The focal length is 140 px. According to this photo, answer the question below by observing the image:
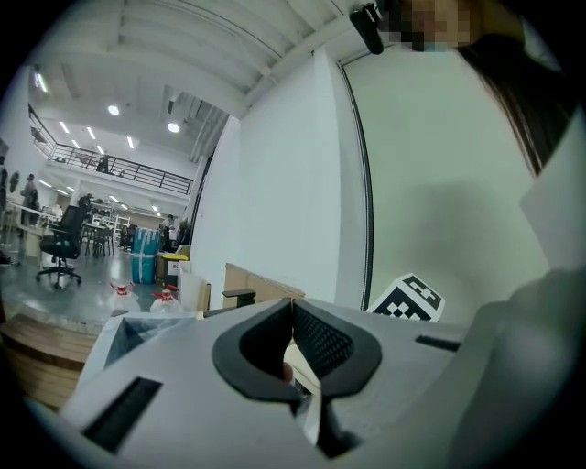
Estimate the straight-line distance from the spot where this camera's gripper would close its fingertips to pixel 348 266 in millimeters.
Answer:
289

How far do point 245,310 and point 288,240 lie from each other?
0.373 metres

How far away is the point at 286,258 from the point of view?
450 millimetres

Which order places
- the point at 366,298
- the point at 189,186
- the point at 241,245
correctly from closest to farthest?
1. the point at 366,298
2. the point at 241,245
3. the point at 189,186

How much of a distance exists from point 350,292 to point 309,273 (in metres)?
0.139

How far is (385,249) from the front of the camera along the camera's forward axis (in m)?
0.436

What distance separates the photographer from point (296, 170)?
49.2 cm

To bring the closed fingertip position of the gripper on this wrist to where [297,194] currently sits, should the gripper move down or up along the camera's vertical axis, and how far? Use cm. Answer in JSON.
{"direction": "up", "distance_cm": 18.5}

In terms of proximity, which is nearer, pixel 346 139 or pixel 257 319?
pixel 257 319

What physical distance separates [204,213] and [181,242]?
9.862ft

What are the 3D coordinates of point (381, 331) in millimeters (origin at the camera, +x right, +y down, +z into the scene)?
(46, 52, 56)

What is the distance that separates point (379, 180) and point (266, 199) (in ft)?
1.590

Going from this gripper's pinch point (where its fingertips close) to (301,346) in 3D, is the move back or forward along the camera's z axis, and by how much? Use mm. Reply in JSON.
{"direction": "back", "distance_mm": 21}

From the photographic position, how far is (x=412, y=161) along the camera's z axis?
39.9 cm

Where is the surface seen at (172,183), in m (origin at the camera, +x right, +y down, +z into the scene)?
(-4.954, -2.024, 4.448)

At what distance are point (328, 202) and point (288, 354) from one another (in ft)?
1.548

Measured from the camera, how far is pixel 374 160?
0.503 m

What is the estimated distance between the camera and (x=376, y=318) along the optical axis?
0.222 ft

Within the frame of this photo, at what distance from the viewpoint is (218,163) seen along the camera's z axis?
1671 millimetres

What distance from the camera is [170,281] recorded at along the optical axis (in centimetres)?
161.7

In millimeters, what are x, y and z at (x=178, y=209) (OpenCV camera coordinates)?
(-4712, -960, 4676)

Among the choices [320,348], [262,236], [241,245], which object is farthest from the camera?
[241,245]

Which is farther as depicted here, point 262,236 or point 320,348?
point 262,236

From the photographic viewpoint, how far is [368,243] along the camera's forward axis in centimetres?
48.0

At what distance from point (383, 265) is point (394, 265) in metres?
0.038

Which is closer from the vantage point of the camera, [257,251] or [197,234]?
[257,251]

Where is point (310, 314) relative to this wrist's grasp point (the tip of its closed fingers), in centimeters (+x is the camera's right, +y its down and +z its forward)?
(0.4, 0.1, -2.8)
